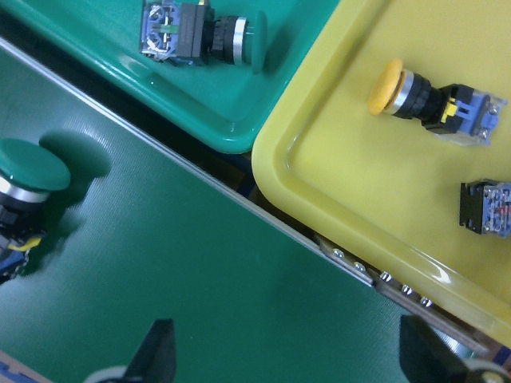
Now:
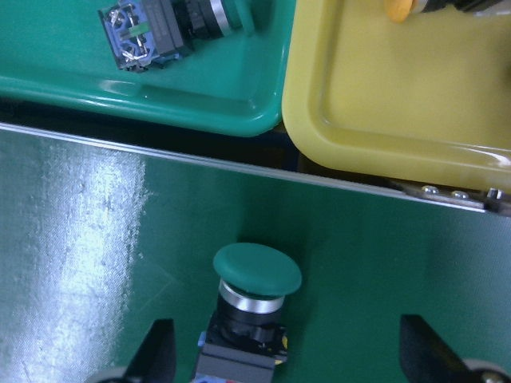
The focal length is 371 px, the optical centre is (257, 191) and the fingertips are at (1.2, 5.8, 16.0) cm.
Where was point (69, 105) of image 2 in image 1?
[84, 62]
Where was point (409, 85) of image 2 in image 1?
[363, 167]
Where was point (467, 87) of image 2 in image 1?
[407, 187]
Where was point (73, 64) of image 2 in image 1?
[104, 29]
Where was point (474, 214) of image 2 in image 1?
[362, 285]
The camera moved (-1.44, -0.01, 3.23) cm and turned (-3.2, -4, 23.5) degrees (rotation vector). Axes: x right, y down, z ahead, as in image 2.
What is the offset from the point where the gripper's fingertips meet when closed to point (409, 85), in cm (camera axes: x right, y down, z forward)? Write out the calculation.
Match in image 1: (363, 167)
Lens distortion: small
With the camera's turn undone = (363, 167) rotated by (3.2, 4, -23.5) degrees = (369, 99)
Parallax in x = 369 − 409 = -40 px
Pixels from centre = 369 − 257 = 112 px
Depth = (focal length × move right − pixels from centre × move ahead) / parallax = (371 × (-1.44) − 112 × 3.23) / (-40) = (-534.24 − 361.76) / (-40) = -896 / (-40) = 22.4 cm
Right of the camera = (x − centre x) × depth / focal length = (409 − 257) × 22.4 / 371 = 9.2 cm
Down from the camera = (y − centre y) × depth / focal length = (85 − 191) × 22.4 / 371 = -6.4 cm
Offset = (right, down, depth) − fingertips = (9.2, -6.4, 22.4) − (1.2, 5.8, 16.0) = (8.0, -12.2, 6.4) cm
Would closing now pinch that exact spot? no
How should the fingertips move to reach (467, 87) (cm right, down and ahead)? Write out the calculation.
Match in image 1: (407, 187)
Lens distortion: small
With the camera's turn undone = (407, 187) rotated by (3.2, 4, -23.5) degrees = (419, 99)
Parallax in x = 419 − 467 = -48 px
Pixels from centre = 419 − 257 = 162 px
Depth = (focal length × move right − pixels from centre × move ahead) / parallax = (371 × (-1.44) − 162 × 3.23) / (-48) = (-534.24 − 523.26) / (-48) = -1057.5 / (-48) = 22.0 cm
Right of the camera = (x − centre x) × depth / focal length = (467 − 257) × 22.0 / 371 = 12.5 cm
Down from the camera = (y − centre y) × depth / focal length = (87 − 191) × 22.0 / 371 = -6.2 cm
Offset = (right, down, depth) − fingertips = (12.5, -6.2, 22.0) − (1.2, 5.8, 16.0) = (11.3, -12.0, 6.0) cm
Would closing now pinch that exact spot? no
